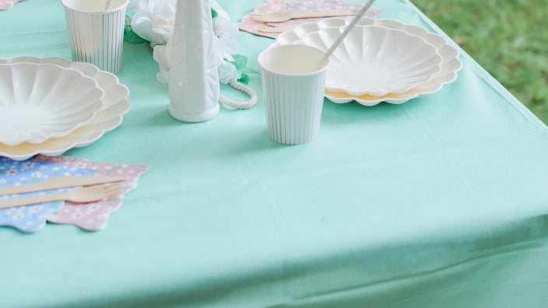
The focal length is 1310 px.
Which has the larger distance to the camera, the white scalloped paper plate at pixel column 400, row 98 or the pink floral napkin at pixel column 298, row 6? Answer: the pink floral napkin
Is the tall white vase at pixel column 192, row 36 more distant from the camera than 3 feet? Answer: yes
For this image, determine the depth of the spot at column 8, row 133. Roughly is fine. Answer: 5 feet
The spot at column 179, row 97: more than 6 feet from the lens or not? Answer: no
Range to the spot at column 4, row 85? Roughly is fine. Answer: 5 feet
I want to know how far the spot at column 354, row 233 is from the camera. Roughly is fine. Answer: 4 feet
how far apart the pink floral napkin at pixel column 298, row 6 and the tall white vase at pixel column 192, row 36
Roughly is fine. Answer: 1 foot
